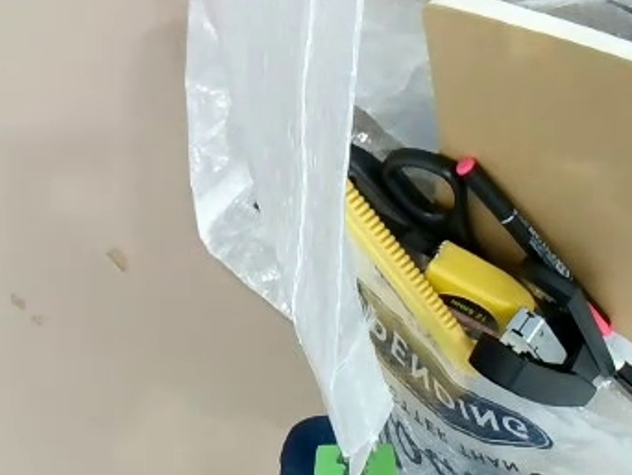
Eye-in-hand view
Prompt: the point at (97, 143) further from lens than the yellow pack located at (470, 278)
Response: yes

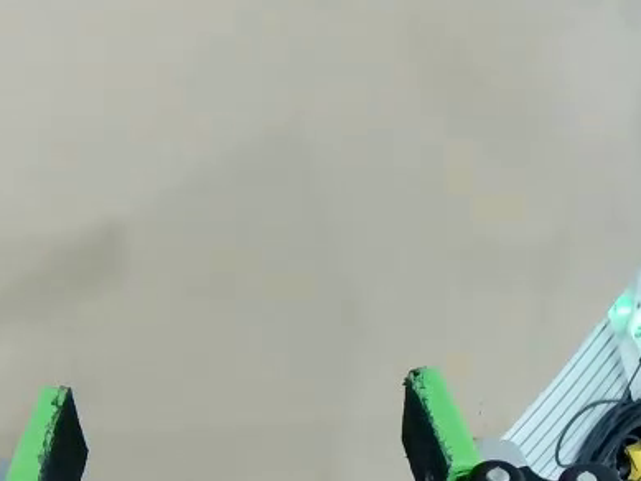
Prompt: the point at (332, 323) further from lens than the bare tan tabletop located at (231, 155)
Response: yes

